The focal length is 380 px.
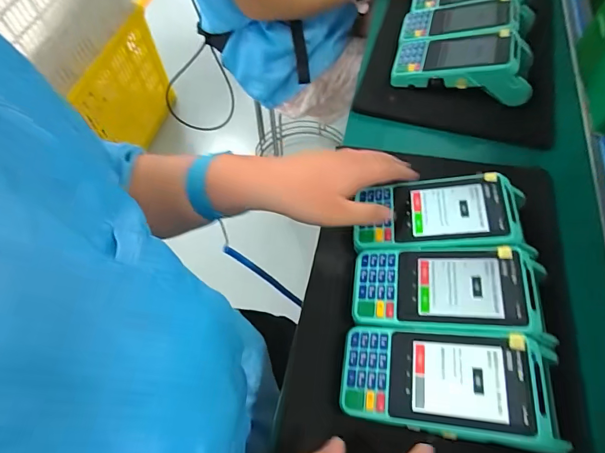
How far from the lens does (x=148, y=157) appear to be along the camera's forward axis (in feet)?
1.219

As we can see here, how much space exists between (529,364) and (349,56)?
671mm

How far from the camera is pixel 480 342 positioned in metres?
0.301

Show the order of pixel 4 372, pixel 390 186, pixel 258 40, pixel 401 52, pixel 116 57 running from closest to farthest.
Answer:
pixel 4 372 < pixel 390 186 < pixel 401 52 < pixel 258 40 < pixel 116 57

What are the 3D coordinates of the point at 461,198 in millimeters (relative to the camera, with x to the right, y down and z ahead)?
(154, -27, 370)

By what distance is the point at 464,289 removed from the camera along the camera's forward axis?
12.85 inches

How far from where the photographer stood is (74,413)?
0.157 metres

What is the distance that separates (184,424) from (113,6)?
1390mm

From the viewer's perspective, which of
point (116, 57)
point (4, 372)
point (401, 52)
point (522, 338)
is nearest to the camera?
point (4, 372)

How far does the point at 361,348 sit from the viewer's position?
33.0 centimetres

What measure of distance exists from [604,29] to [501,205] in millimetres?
334

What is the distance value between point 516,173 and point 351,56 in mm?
460

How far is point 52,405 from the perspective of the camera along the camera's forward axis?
5.98 inches

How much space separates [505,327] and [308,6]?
0.651 metres

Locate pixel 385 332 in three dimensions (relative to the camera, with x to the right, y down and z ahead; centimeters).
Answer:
(7.2, 9.2, 32.9)

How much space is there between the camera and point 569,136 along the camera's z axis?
1.800 ft

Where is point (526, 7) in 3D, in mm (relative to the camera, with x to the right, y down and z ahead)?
(303, -297, 517)

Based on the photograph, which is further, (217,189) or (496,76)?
(496,76)

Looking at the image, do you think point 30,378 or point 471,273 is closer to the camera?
point 30,378

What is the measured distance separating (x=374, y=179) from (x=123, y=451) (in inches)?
10.51

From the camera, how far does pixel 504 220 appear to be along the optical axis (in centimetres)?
34.7

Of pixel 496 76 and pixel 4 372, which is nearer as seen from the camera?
pixel 4 372

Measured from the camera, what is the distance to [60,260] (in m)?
0.171
